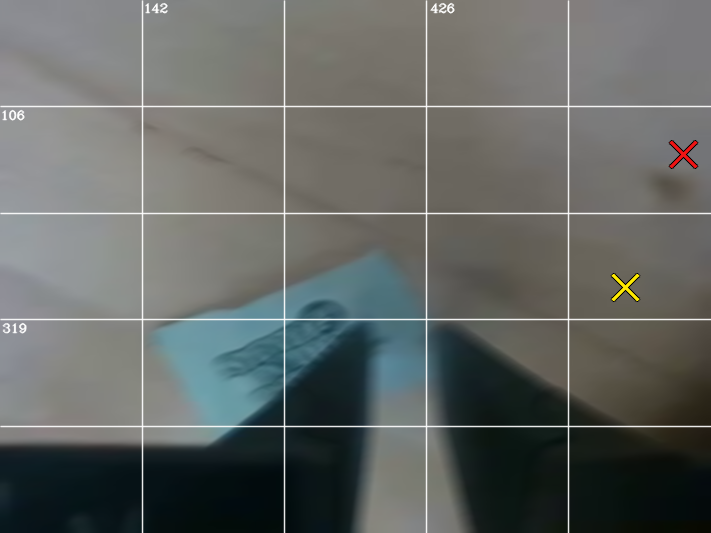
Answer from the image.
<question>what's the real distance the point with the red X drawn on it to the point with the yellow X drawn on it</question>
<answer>Approx. 3 centimetres</answer>
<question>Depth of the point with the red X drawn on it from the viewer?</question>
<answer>Approx. 9 centimetres</answer>
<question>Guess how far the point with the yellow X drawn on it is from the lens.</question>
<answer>Approx. 10 centimetres</answer>
